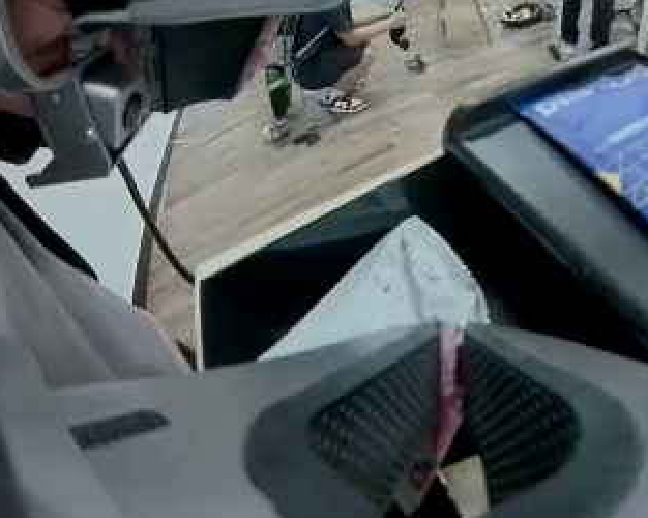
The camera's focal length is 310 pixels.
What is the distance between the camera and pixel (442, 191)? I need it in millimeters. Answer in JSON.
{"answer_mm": 127}
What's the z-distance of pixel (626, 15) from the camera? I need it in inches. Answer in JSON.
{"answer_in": 52.3}
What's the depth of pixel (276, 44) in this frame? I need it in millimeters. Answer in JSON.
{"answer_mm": 1640}
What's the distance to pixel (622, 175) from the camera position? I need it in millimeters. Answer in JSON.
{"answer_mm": 64}
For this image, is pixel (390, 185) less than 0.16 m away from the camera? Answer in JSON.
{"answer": true}
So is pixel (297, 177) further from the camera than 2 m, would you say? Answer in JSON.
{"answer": false}
